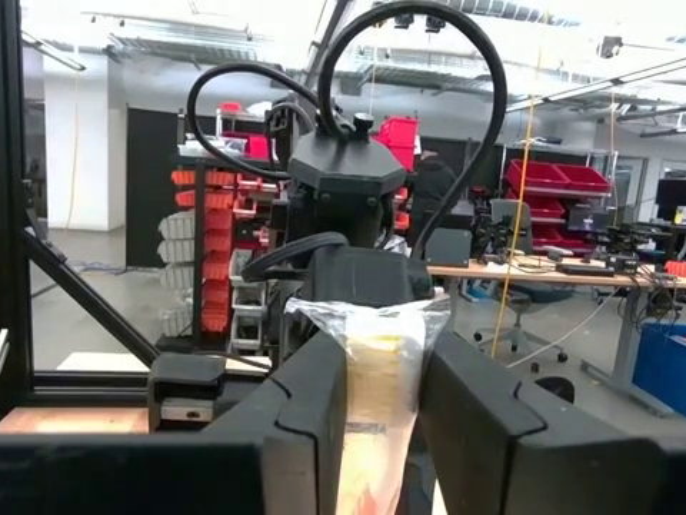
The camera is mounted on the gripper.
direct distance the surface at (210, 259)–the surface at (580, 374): 8.0 ft.
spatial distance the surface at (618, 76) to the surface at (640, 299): 9.7 ft.
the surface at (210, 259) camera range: 8.5 ft.
